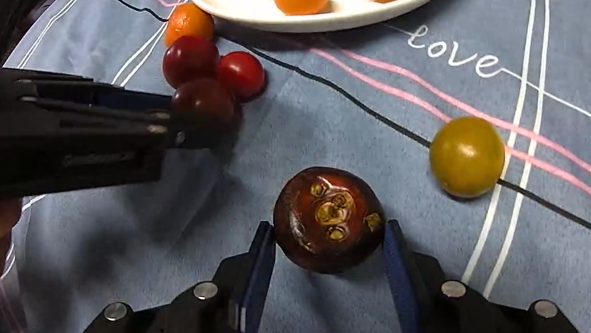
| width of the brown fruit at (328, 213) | 4.1 centimetres. |
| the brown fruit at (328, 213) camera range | 11.2 centimetres. |
